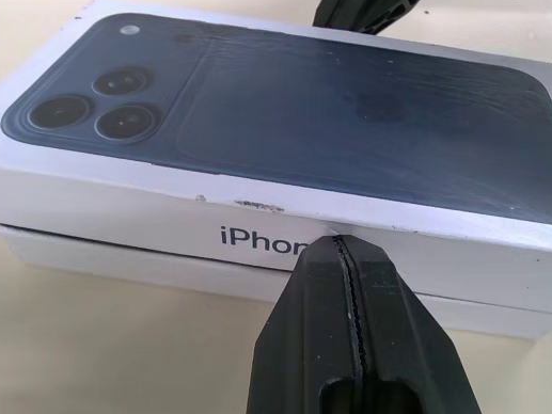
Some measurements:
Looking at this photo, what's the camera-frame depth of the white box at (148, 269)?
The depth is 0.126 m.
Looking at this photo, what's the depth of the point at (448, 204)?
The depth is 0.098 m.
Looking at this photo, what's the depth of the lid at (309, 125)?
The depth is 0.115 m.
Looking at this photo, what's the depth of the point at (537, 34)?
The depth is 0.262 m.
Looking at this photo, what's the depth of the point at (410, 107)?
The depth is 0.124 m.
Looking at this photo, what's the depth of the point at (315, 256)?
The depth is 0.081 m.
